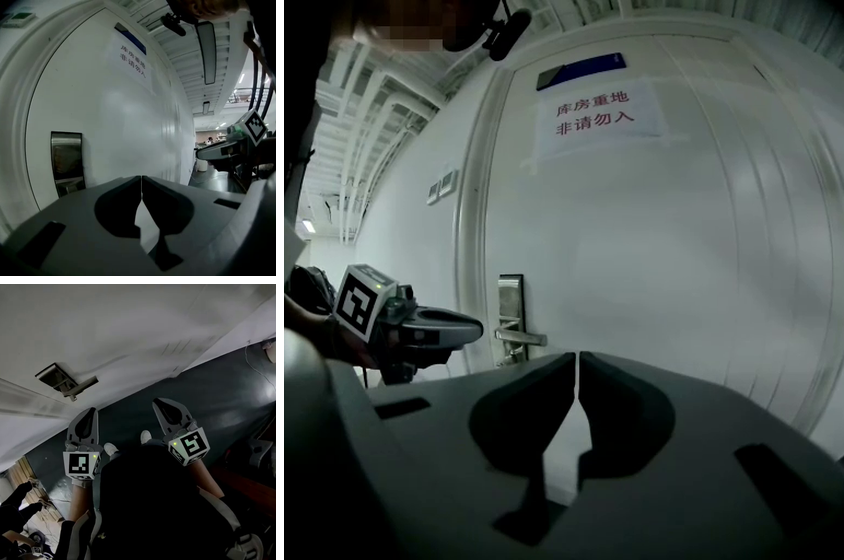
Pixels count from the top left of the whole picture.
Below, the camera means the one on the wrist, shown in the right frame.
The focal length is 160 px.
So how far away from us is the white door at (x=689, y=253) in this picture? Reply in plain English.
Seen from the camera, the white door at (x=689, y=253) lies at a depth of 234 mm.
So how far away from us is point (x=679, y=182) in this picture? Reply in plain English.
Seen from the camera, point (x=679, y=182) lies at a depth of 229 mm.
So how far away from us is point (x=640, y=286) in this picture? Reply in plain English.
Seen from the camera, point (x=640, y=286) lies at a depth of 273 mm.
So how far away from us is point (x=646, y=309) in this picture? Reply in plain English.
Seen from the camera, point (x=646, y=309) lies at a depth of 271 mm.
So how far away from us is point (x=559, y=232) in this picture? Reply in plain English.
Seen from the camera, point (x=559, y=232) lies at a depth of 334 mm.
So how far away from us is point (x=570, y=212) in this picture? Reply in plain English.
Seen from the camera, point (x=570, y=212) lies at a depth of 320 mm.
